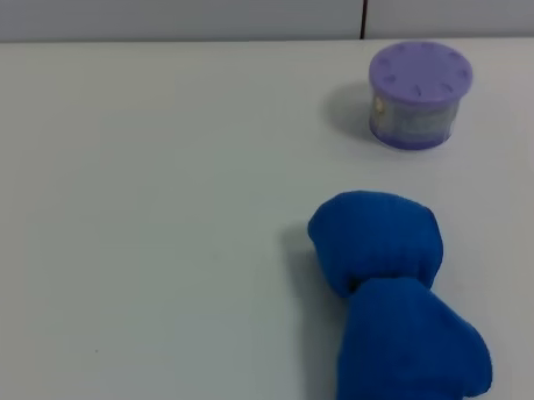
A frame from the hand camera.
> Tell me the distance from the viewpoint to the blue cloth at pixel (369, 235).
16.4 in.
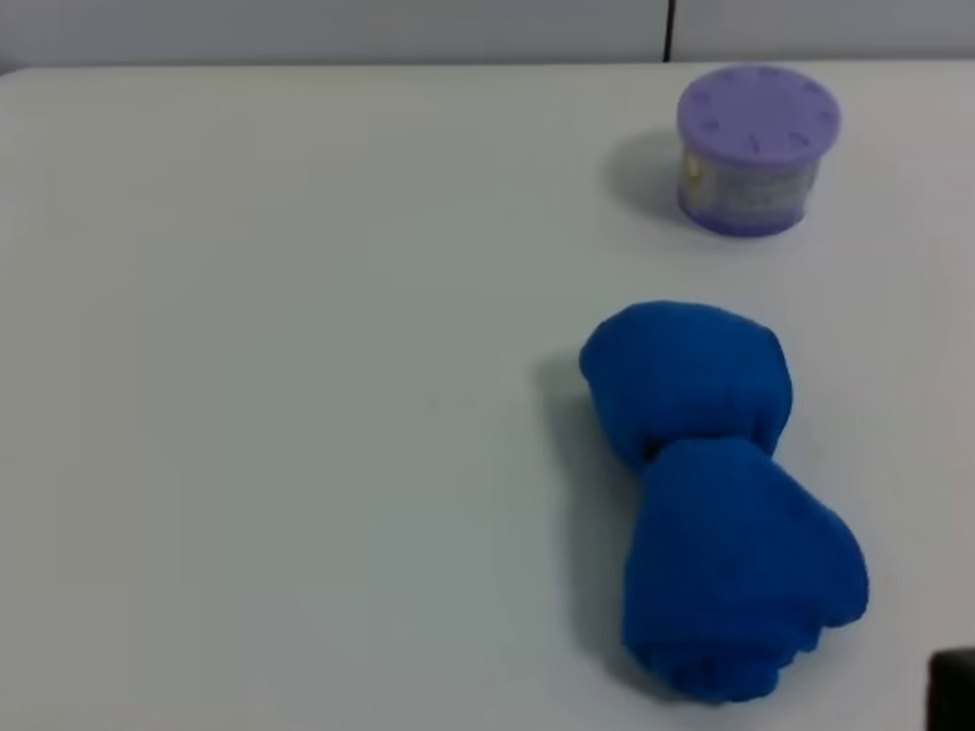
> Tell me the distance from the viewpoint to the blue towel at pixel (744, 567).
14.3 in.
